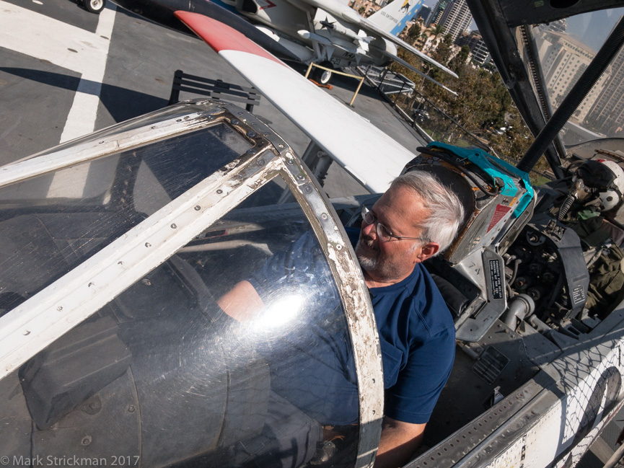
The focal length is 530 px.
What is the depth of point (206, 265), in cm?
98.6
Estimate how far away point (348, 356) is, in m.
1.014
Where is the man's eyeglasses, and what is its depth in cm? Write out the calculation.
Position in the image: (382, 228)
Opposite edges: (362, 215), (425, 241)
Size in pixels = √((425 − 362)² + (241 − 215)²) = 68 px
True size ≈ 15.5 cm
Depth = focal length × true size / size in pixels = 530 × 15.5 / 68 = 120.8 cm
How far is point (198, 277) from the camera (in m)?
0.975
